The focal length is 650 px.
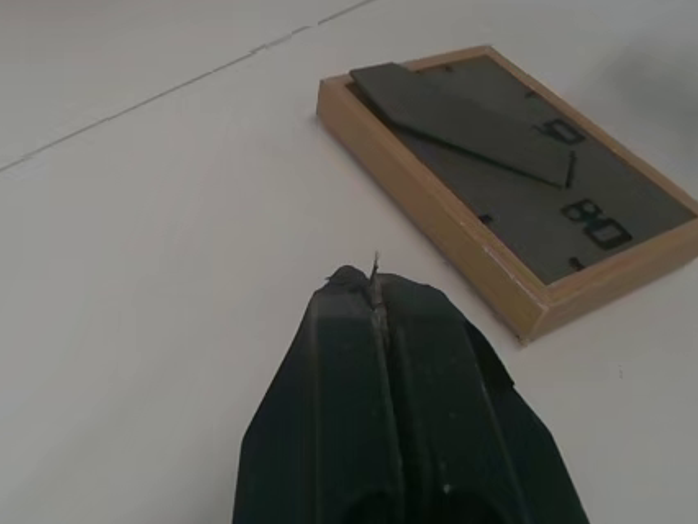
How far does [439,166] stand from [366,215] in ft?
0.127

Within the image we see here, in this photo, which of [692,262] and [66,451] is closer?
[66,451]

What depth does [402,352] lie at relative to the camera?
0.071 m

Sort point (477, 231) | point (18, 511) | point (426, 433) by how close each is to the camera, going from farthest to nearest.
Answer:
1. point (477, 231)
2. point (18, 511)
3. point (426, 433)

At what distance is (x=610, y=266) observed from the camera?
255mm

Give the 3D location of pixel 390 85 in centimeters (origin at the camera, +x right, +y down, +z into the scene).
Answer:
(2.0, -8.6, 31.6)

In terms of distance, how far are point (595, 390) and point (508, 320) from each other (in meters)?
0.040

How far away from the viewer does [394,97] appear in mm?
310

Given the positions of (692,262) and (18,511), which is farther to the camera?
(692,262)

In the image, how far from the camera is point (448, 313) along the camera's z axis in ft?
0.256

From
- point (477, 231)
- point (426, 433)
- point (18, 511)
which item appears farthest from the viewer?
point (477, 231)

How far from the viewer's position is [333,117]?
0.318 m

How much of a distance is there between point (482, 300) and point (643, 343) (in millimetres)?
66

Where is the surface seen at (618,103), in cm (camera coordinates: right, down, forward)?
(16.3, -9.6, 39.7)

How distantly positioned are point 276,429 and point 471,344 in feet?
0.079

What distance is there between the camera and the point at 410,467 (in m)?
0.061

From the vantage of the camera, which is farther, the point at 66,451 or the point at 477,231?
the point at 477,231

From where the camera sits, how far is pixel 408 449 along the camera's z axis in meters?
0.063

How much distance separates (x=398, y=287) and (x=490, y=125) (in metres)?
0.245

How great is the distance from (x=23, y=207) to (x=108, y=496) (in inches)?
5.23

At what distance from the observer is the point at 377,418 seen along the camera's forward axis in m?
0.064

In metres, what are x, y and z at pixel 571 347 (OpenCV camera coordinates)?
(0.085, 0.033, 0.255)

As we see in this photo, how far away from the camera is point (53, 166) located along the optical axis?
10.92 inches
